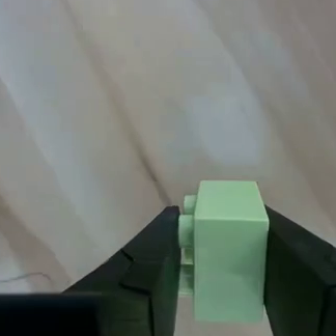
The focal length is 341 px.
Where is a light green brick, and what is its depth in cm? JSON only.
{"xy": [229, 246], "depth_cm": 8.8}
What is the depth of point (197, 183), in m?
0.14
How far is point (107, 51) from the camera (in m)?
0.14
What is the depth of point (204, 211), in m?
0.09
